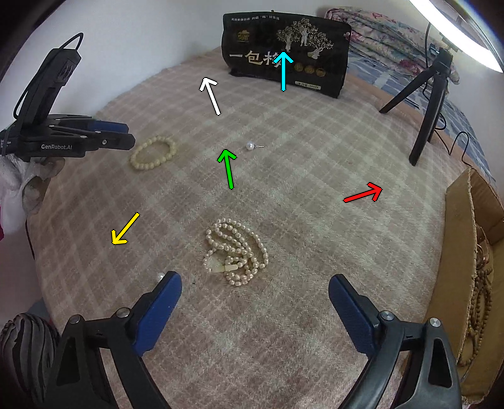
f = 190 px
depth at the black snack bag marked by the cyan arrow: 244 millimeters
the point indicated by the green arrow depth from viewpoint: 200 millimeters
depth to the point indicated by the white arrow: 307 millimeters
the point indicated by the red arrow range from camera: 175 millimeters
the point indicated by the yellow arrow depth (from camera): 155 millimeters
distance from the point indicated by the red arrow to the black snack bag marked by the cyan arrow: 278 millimeters
